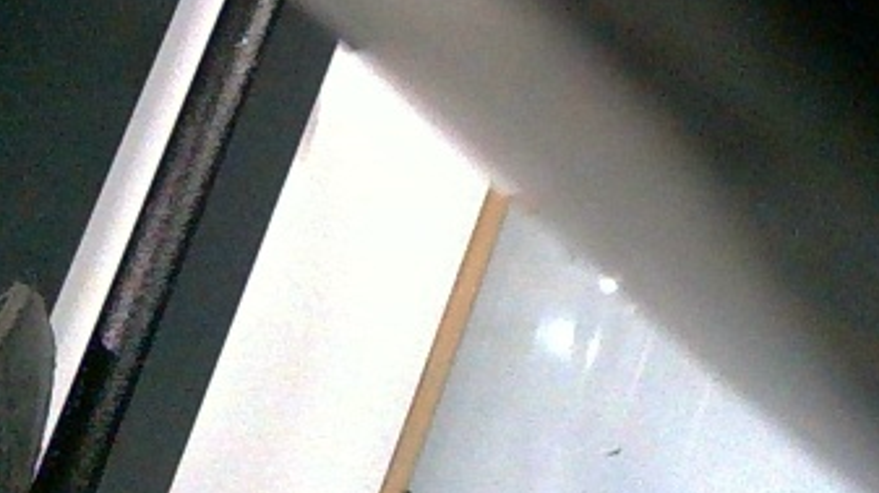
Question: How far apart sideways are the gripper tips and the black handle at (168, 280), and in what direction? I need it in cm. A rough figure will do.
Answer: 3 cm to the left

Question: How much up-down offset separates the black handle at (168, 280) from the TCP's approach line in the tool frame? I need it in cm. A rough figure will do.
Answer: 1 cm up

